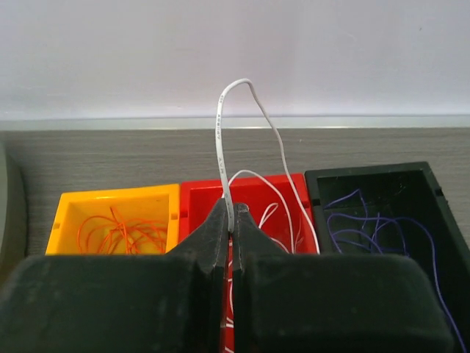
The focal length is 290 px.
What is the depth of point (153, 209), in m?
0.298
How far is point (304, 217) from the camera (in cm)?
25.5
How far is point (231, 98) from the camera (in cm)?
41.9
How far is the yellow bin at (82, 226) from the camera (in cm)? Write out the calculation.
Actual span ≈ 11.8 cm
Edge pixels: (54, 219), (177, 218)
Apparent span = √((177 − 54)² + (219 − 218)²) = 123 px
Depth = focal length × actual span ÷ apparent span = 290 × 11.8 ÷ 123 = 27.8 cm
